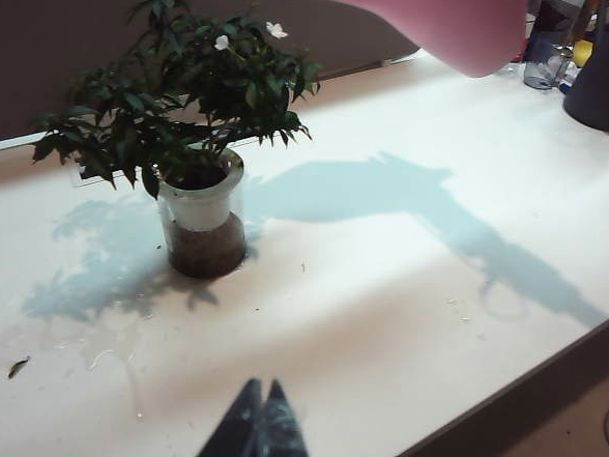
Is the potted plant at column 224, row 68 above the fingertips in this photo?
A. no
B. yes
B.
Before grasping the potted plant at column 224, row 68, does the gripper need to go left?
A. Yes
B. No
A.
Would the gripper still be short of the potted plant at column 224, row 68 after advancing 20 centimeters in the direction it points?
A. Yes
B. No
A.
